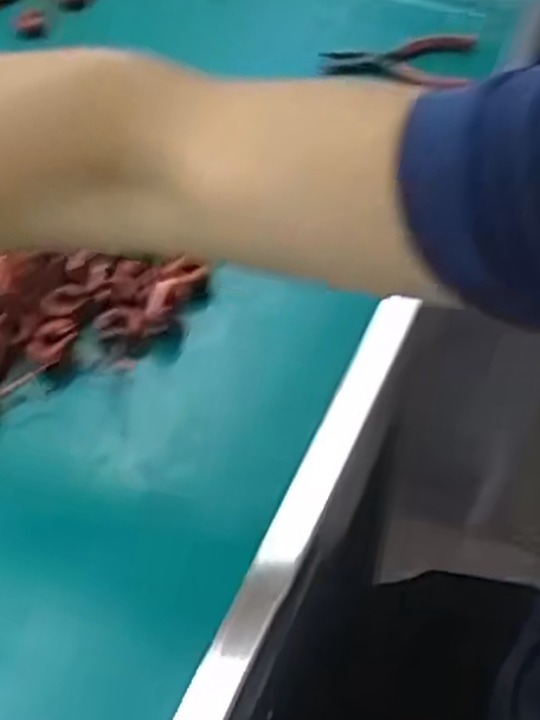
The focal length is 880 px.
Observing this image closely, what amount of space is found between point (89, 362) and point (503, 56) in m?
0.571

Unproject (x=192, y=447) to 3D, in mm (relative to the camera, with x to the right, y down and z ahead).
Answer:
(-40, 45, 450)

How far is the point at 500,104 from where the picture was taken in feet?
0.939

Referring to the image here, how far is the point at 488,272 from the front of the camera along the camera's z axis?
30.4 cm

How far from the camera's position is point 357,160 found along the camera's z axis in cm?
30.2

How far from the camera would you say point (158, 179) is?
12.63 inches

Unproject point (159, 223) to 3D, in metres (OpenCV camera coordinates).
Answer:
(-0.042, -0.051, 0.335)

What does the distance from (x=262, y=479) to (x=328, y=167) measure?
0.602 ft

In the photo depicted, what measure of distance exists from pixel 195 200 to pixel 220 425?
0.525 feet

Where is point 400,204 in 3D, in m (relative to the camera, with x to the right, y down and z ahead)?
(0.043, -0.051, 0.296)

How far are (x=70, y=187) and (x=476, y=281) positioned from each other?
0.150 m

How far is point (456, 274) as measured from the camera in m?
0.305

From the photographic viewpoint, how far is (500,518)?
123.8 centimetres

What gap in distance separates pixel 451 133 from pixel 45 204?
0.494 feet

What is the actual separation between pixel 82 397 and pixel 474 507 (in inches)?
34.31

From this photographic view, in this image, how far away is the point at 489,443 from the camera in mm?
1166

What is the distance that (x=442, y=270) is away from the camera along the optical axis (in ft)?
0.999

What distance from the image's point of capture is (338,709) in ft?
1.857
